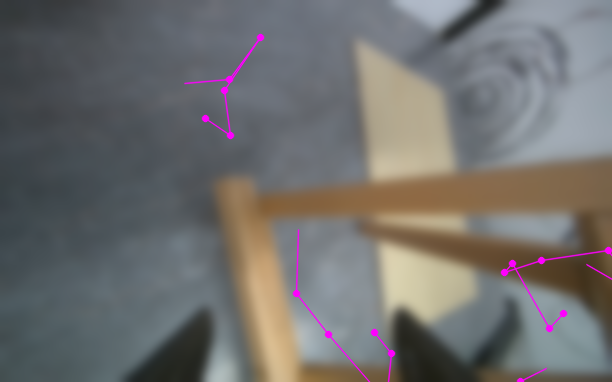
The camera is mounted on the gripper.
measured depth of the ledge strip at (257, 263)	15.9 cm.
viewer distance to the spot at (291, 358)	16.4 cm.
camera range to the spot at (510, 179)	9.7 cm.
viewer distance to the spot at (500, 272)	14.1 cm.
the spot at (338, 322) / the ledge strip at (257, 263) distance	15.9 cm.
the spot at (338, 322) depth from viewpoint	26.0 cm.
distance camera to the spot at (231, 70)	23.7 cm.
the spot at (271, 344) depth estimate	15.3 cm.
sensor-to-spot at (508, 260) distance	13.6 cm.
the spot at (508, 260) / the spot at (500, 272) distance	1.1 cm.
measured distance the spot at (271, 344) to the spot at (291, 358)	2.5 cm.
